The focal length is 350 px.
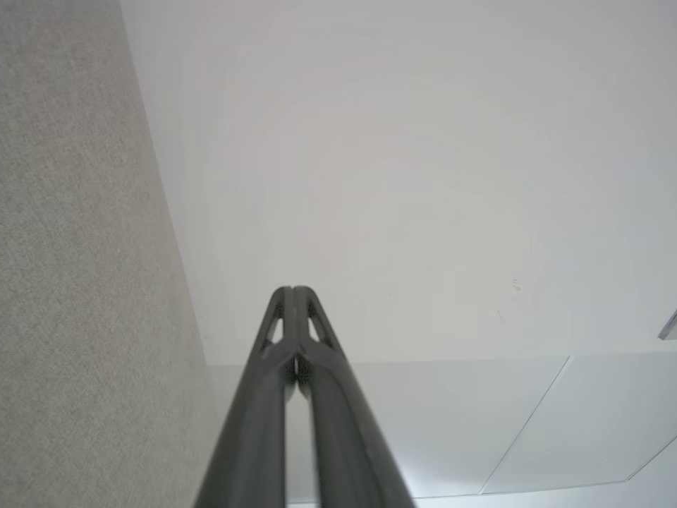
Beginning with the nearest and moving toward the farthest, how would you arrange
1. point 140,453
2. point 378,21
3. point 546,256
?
point 140,453 < point 378,21 < point 546,256

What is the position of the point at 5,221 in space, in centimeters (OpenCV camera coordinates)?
(-16.5, -1.6, 15.1)

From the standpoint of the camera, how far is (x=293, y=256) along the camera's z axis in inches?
26.31

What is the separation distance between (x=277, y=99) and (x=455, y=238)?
0.39m

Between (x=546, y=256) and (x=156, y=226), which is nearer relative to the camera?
(x=156, y=226)

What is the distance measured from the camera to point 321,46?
0.46 metres

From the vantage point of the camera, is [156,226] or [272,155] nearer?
[156,226]

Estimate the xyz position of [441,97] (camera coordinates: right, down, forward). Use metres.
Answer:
(0.145, -0.224, 0.505)

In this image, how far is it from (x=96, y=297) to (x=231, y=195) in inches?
15.02

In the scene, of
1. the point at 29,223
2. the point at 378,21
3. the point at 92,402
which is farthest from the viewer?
the point at 378,21

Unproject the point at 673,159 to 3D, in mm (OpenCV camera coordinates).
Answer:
(523, -149, 576)

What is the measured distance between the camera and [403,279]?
71.5cm

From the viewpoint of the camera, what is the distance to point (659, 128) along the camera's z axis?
543 millimetres

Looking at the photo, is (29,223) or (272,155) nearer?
(29,223)

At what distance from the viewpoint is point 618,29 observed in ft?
1.49

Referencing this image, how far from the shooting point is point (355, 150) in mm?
552

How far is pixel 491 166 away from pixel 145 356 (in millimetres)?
545

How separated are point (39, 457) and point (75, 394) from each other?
0.127 feet

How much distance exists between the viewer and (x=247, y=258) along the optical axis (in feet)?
2.17

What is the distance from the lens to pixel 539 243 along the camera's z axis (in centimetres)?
66.6

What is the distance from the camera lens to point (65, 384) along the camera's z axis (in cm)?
19.4

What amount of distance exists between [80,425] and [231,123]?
0.44m

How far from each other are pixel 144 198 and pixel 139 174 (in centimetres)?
2.4
